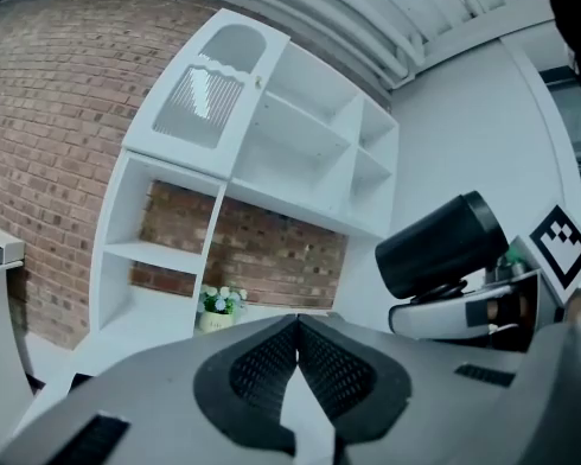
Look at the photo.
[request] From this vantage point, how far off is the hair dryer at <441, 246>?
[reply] ~4.7 in
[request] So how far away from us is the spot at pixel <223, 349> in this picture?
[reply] ~2.8 in
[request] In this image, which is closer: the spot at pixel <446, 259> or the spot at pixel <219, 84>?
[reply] the spot at pixel <446, 259>
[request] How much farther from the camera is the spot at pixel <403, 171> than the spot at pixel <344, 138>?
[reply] ~18.0 in
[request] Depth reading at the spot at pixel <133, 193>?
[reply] ~17.2 in
